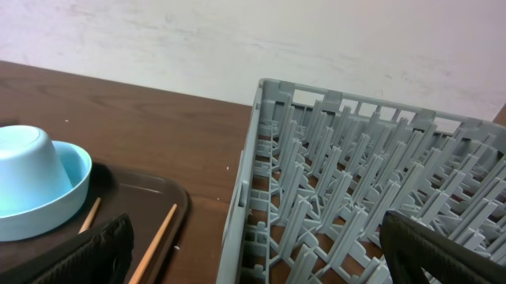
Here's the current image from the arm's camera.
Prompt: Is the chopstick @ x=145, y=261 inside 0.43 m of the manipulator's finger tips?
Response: yes

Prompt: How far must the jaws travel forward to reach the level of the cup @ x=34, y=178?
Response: 12.5 cm forward.

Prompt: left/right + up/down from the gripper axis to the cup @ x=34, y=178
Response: Aligning the claw with the cup @ x=34, y=178 in the gripper frame takes 20.0 cm left and 5.8 cm down.

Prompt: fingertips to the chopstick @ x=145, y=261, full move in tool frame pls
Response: It's 10.1 cm left, 13.4 cm down and 10.0 cm forward.

